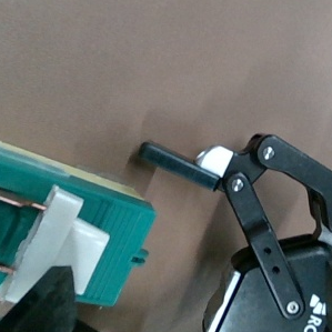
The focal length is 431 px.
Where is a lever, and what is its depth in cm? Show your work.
Location: (52, 250)
Opposite edges: (24, 241), (92, 274)
Span in pixels = √((92 − 24)² + (274 − 241)²) = 76 px
Actual span ≈ 2.8 cm
Distance from the camera = focal length × actual span ÷ span in pixels = 431 × 2.8 ÷ 76 = 15.9 cm
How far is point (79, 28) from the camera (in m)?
0.178
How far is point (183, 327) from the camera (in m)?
0.231
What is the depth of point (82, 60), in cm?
18.1
